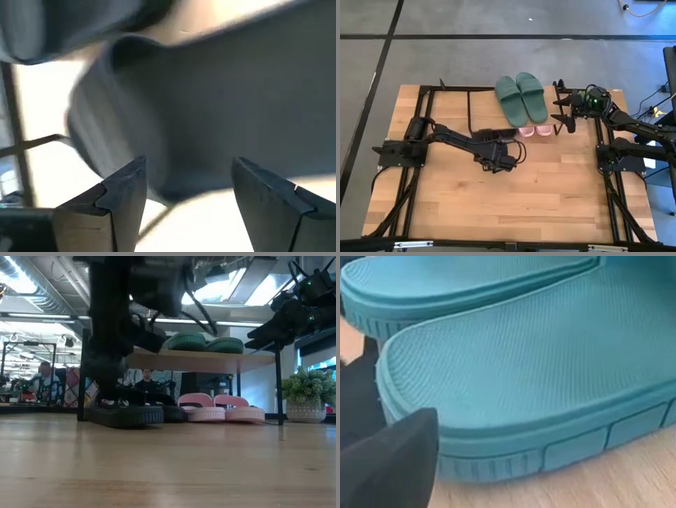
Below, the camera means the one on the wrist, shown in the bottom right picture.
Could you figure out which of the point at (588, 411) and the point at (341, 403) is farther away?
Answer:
The point at (341, 403).
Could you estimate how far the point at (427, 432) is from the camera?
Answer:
Approximately 4.0 inches.
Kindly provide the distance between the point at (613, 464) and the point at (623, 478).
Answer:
Approximately 0.5 inches.
